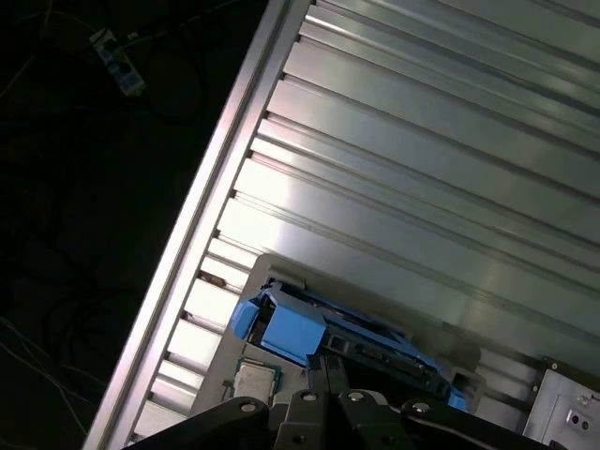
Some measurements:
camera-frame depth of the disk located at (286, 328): 7.0 inches
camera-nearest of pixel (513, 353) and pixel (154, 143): pixel (513, 353)
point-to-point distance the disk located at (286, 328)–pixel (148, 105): 45.9 inches
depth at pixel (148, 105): 45.3 inches
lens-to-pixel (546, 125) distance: 13.5 inches
